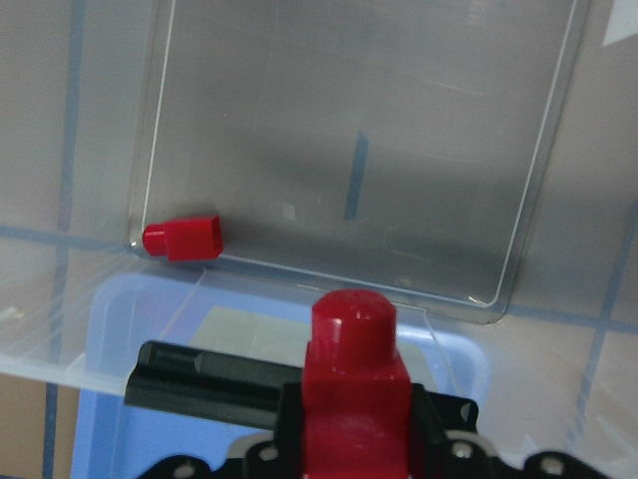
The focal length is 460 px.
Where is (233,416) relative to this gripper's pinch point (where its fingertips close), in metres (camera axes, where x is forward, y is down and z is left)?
(0.058, 0.026, 0.054)

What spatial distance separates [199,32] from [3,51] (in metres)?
0.147

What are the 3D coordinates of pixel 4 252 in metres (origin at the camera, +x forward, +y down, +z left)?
(0.372, 0.011, 0.258)

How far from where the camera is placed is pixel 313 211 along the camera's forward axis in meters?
0.381

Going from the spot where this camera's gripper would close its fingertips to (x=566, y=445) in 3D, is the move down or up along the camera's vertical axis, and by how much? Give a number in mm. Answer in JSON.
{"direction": "down", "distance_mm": 62}

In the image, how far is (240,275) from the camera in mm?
386

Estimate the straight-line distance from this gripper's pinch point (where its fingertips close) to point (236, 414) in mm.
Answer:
83

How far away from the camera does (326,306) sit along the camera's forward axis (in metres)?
0.150

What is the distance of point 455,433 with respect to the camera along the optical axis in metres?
0.134

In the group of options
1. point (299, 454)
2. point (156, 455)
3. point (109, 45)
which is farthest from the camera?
point (156, 455)

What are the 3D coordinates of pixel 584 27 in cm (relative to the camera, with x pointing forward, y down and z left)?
(35.8, -16.5, -20.4)

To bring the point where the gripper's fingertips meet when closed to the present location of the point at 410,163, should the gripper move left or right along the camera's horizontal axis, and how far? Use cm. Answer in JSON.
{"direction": "right", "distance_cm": 5.9}

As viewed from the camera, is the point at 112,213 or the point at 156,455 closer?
the point at 112,213

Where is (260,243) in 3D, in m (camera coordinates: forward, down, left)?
(0.385, 0.004, 0.052)

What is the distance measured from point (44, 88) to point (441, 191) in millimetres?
325

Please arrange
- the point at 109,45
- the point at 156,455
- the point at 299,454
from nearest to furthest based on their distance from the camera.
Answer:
the point at 299,454 < the point at 109,45 < the point at 156,455

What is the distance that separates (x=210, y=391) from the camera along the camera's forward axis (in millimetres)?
223

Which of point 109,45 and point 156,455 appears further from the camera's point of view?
point 156,455

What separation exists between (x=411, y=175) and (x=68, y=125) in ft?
0.911

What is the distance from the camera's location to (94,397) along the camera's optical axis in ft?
1.273

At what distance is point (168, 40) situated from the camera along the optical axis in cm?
35.8

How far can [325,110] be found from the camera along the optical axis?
14.50 inches

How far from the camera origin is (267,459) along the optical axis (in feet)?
0.360

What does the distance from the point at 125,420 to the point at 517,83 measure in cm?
44.4

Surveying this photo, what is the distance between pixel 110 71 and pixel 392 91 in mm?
222

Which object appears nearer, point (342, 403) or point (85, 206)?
point (342, 403)

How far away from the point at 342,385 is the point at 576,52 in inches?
13.84
